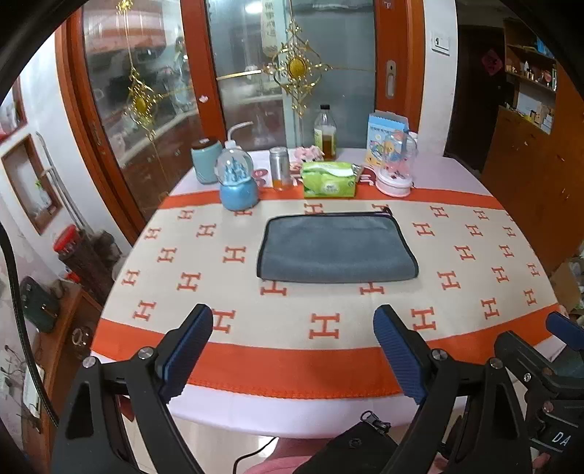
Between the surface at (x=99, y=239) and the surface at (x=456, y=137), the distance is 442.9 cm.
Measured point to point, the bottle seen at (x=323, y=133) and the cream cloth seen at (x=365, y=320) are 58.2 cm apart.
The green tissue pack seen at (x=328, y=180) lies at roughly 53.6 cm from the camera.
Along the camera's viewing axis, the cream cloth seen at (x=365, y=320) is 33.9 cm out.
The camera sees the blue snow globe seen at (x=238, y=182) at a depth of 51.9 cm.
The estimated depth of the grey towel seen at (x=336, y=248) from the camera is 43.6 cm.
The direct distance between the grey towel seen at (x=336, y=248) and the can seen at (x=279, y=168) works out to 27.9 cm.
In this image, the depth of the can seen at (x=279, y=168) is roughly 57.4 cm.
